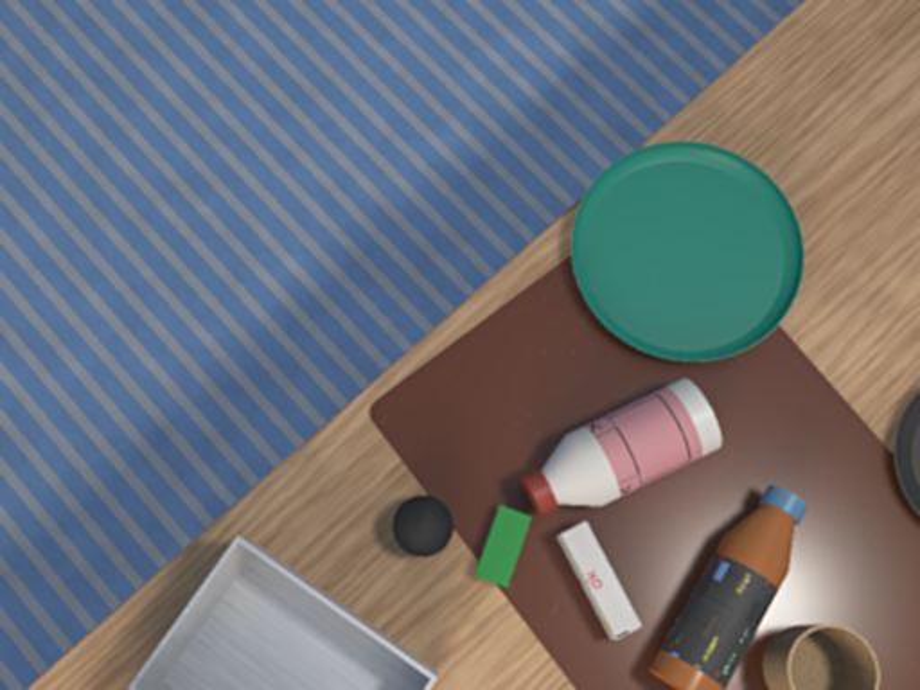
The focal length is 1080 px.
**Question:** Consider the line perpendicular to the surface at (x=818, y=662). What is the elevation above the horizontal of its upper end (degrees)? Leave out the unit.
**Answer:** 90

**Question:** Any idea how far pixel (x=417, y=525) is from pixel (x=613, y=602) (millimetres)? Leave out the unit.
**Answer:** 141

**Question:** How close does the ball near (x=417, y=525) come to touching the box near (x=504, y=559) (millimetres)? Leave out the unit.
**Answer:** 24

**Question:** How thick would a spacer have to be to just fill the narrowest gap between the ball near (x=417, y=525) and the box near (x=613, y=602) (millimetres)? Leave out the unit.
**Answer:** 73

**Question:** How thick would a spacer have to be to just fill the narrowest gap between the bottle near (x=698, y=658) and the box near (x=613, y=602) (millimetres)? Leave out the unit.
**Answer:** 19

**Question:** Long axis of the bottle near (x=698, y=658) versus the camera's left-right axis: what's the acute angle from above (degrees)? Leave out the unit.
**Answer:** 58

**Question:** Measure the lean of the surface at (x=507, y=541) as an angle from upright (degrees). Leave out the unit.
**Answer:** 90

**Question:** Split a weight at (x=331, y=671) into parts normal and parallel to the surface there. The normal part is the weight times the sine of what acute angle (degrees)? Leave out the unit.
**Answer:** 90

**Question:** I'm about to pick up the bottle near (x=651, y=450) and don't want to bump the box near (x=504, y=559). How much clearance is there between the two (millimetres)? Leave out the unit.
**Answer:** 5

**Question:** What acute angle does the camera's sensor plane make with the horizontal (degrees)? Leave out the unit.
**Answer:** 15

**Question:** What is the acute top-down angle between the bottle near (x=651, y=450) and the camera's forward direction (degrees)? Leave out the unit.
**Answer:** 64

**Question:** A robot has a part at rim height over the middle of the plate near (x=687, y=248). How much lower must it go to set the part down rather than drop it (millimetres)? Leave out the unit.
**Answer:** 14

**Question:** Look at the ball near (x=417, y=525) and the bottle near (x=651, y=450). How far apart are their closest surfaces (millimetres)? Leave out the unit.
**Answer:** 55

